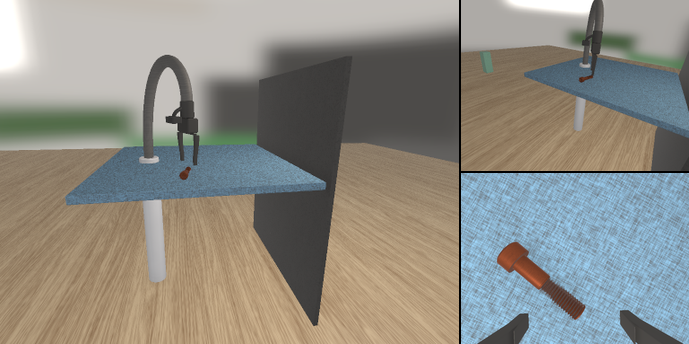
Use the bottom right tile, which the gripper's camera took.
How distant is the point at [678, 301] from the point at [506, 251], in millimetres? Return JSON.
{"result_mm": 206}
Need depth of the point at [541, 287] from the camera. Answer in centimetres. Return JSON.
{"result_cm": 17.5}
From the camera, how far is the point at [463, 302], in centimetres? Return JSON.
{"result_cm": 19.5}
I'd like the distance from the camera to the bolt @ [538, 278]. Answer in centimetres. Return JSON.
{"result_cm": 17.1}
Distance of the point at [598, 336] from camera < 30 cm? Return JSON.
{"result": true}
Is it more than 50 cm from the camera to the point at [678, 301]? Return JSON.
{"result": false}
